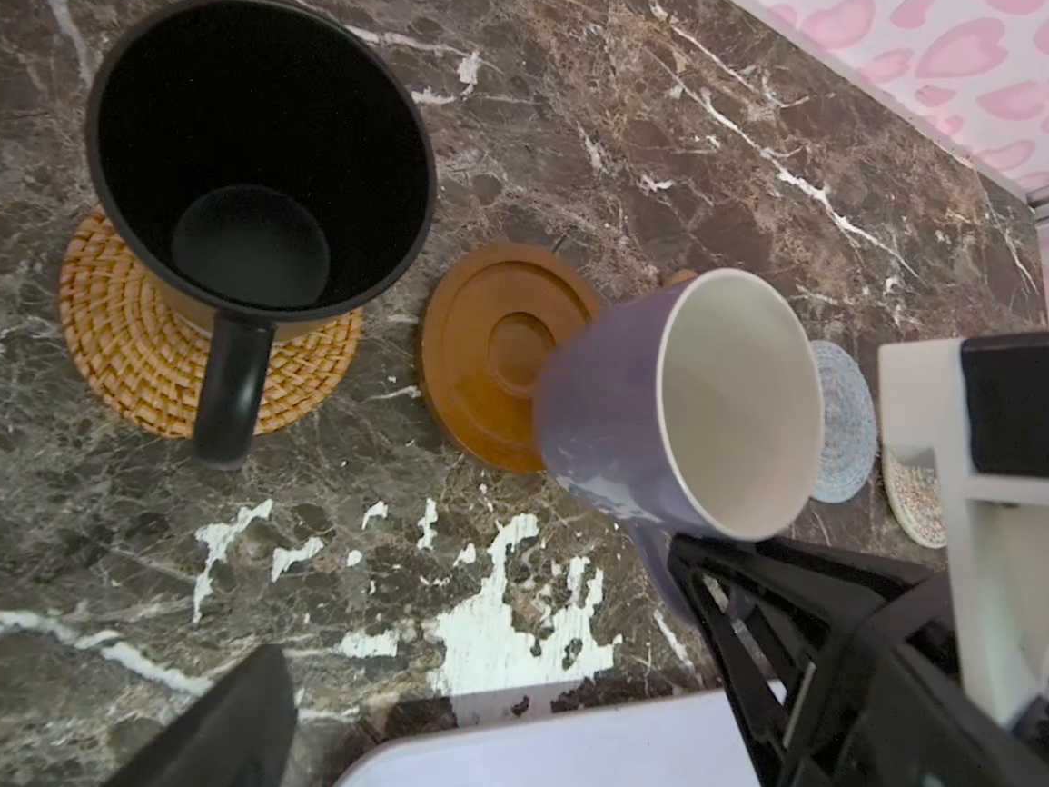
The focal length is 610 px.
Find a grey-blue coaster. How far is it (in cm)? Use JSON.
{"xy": [850, 420], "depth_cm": 44.3}
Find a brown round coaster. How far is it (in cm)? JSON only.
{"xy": [511, 303], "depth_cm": 31.3}
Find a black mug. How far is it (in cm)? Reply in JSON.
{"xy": [263, 163], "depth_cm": 24.2}
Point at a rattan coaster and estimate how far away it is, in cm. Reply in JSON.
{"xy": [136, 348], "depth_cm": 23.0}
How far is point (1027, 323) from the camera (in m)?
0.641
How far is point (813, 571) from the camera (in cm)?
20.2
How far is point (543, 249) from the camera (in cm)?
34.1
